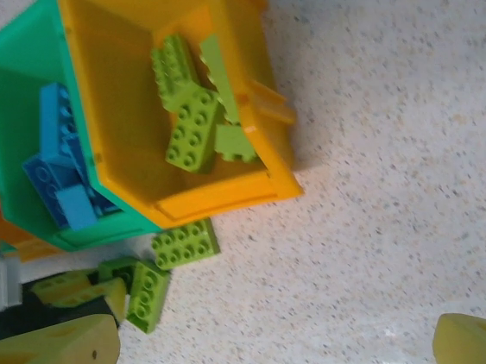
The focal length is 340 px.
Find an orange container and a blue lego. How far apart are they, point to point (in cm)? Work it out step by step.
Orange container: at (114, 31), depth ≈ 25.3 cm
Blue lego: at (77, 208), depth ≈ 25.8 cm
Gap in the image plane ≈ 13.7 cm
Depth gap = 25.8 - 25.3 = 0.5 cm
Straight-line distance = √(gap in the image plane² + depth gap²) = √(13.7² + 0.5²) = 13.7 cm
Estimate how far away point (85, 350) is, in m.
0.078
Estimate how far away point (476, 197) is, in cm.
20.3
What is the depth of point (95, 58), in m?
0.233
